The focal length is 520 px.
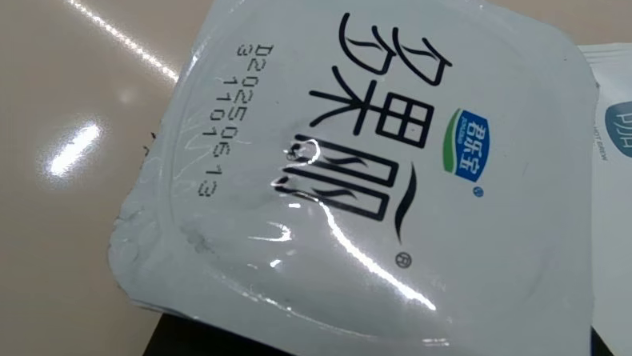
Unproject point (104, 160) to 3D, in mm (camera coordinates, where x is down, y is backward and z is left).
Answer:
(-5, -140, 58)

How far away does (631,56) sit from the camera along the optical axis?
155mm

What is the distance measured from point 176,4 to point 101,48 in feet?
0.085

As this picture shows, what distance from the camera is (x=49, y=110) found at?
5.66 inches

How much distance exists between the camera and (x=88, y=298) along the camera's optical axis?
13.0 cm

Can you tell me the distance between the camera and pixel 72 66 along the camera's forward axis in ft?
0.486

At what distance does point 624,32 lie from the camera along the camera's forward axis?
162 millimetres

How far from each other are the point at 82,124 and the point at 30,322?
0.175 feet

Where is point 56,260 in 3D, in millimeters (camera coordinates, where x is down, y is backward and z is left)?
(21, -132, 66)

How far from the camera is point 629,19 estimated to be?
163 millimetres

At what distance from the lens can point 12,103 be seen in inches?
5.65

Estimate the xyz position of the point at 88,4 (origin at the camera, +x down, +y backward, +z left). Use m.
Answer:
(-0.052, -0.154, 0.069)

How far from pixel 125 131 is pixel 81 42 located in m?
0.032

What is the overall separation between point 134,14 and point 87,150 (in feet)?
0.144

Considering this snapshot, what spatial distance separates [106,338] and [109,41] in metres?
0.083

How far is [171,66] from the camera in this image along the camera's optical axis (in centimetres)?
15.1

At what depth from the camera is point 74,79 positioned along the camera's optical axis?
0.147 meters
